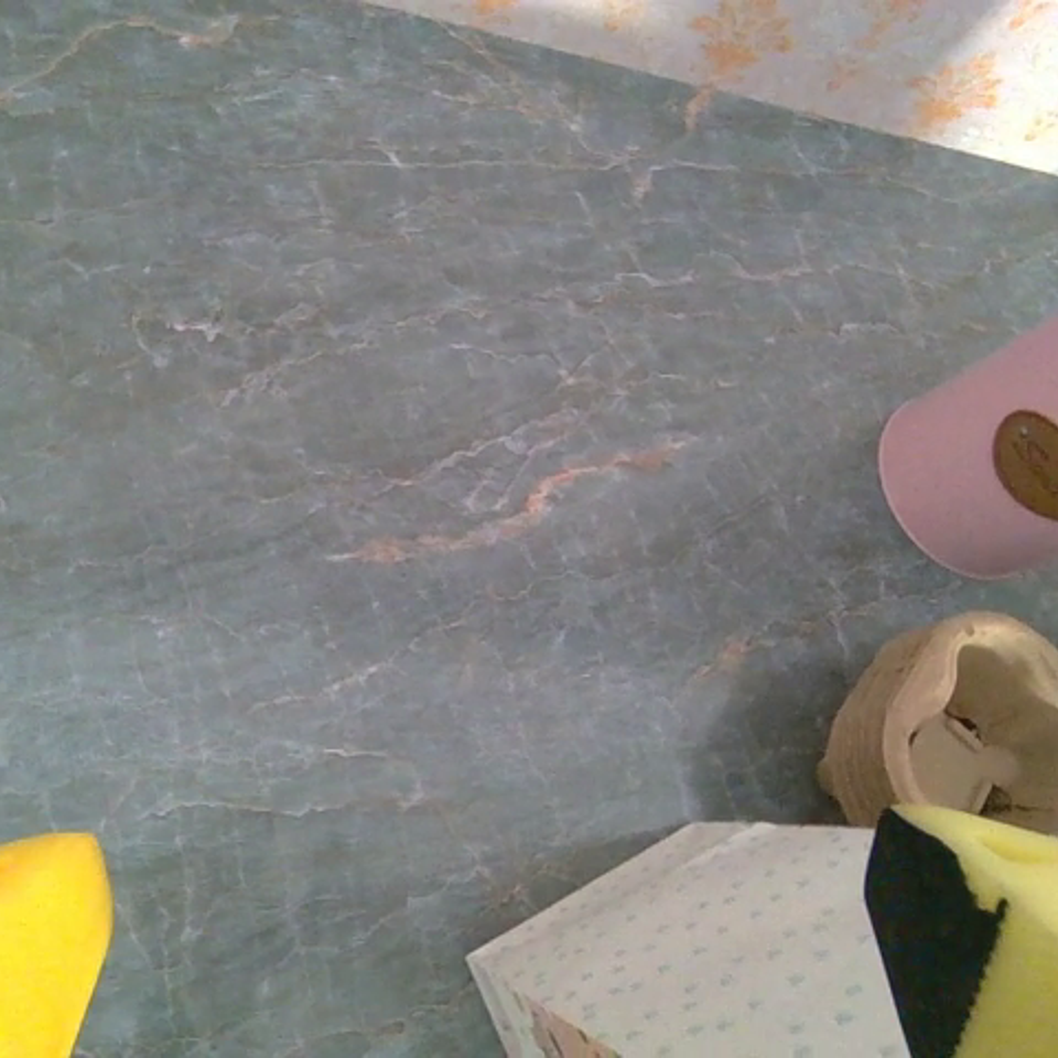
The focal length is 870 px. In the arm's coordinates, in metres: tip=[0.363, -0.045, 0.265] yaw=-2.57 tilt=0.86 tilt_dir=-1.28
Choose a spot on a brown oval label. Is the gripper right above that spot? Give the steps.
Brown oval label: at (1045, 472)
Going straight down, the gripper lands at: (288, 856)
Gap right in the picture ≈ 0.298 m
Gap up in the picture ≈ 0.149 m
Picture right, in the arm's axes = (cos(yaw), sin(yaw)) = (cos(-2.57), sin(-2.57)) = (-0.841, -0.541)
Picture up, in the arm's axes = (-sin(yaw), cos(yaw)) = (0.541, -0.841)
Move = gap right × picture right + gap up × picture up = 0.298 × (-0.841, -0.541) + 0.149 × (0.541, -0.841) = (-0.170, -0.287) m
Goal = tip + move = (0.363, -0.045) + (-0.170, -0.287) = (0.193, -0.332) m
Length of the move = √((-0.170)² + (-0.287)²) = 0.334 m
Lined up (within 0.02 m)? 0.334 ≥ 0.02, so no
